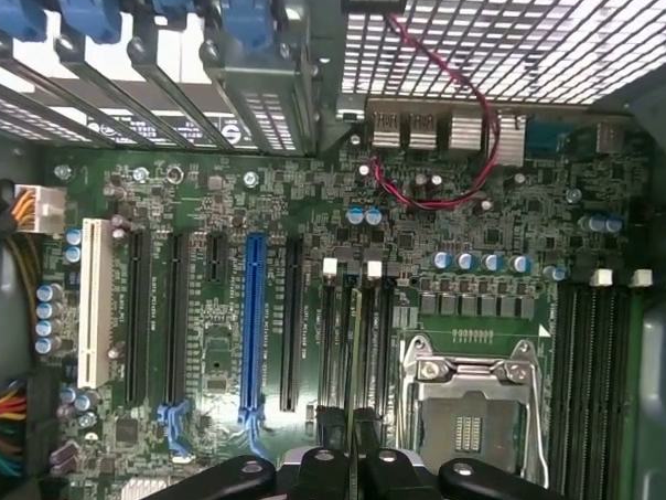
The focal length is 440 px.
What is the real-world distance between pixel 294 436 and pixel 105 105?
0.179 meters

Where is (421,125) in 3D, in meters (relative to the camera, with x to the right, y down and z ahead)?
(0.043, -0.061, 0.214)

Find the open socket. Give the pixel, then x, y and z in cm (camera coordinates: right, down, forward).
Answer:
[472, 404], at (7.4, 8.1, 22.7)

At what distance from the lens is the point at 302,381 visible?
228 mm

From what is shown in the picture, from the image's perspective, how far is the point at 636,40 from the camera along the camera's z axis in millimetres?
136

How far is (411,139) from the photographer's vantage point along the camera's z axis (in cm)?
21.5

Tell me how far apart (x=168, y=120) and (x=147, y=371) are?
131mm

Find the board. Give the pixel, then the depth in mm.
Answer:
(416, 211), 230 mm

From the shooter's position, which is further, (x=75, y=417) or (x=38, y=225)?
(x=75, y=417)

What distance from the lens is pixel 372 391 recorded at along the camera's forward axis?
0.228 meters

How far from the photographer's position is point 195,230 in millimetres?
229

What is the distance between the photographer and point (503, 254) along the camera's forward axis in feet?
0.756

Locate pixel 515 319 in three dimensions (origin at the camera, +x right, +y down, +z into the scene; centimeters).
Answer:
(9.7, 3.7, 23.0)

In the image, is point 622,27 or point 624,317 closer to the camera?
point 622,27

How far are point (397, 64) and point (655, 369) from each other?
0.674 feet

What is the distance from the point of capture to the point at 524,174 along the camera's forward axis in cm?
23.1

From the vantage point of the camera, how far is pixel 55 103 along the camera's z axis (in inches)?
6.27

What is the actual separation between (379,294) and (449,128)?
8.8cm

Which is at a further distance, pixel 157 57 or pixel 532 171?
pixel 532 171
